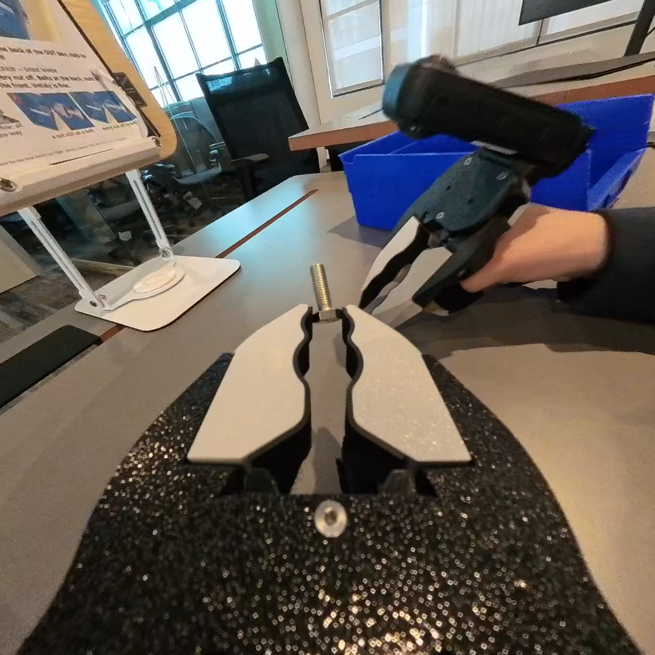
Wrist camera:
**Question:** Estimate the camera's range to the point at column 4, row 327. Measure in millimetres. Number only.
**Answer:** 2021

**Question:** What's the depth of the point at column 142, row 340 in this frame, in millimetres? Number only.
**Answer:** 317

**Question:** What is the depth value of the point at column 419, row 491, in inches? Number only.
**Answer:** 2.5

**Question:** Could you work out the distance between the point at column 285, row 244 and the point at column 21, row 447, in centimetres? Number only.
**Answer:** 37.5

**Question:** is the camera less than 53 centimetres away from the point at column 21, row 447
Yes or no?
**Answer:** yes

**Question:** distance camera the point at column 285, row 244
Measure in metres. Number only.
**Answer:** 0.451

